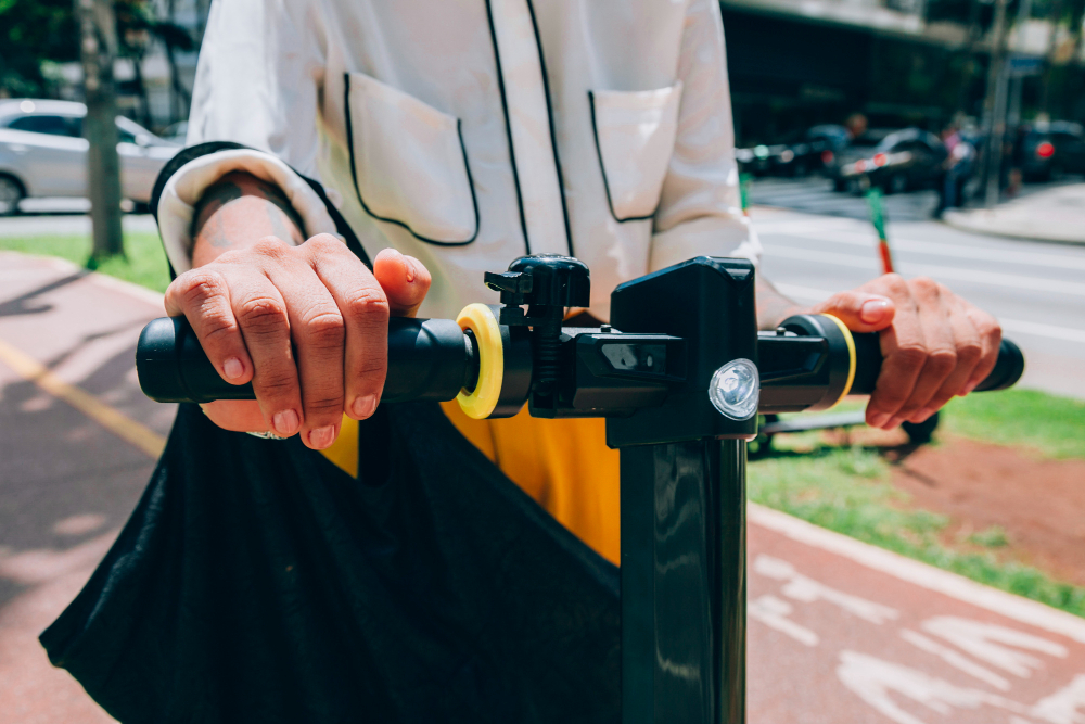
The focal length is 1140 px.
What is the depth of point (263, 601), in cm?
62.5
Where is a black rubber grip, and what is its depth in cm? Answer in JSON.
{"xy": [409, 363], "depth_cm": 50.4}
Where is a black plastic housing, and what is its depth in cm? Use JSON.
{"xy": [706, 337], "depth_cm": 50.8}
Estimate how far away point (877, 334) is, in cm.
64.6
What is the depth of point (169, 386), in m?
0.477
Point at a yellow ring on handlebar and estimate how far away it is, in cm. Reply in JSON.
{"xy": [486, 360], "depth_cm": 50.8}
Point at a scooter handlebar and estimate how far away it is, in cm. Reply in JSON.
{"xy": [455, 367], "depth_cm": 51.2}
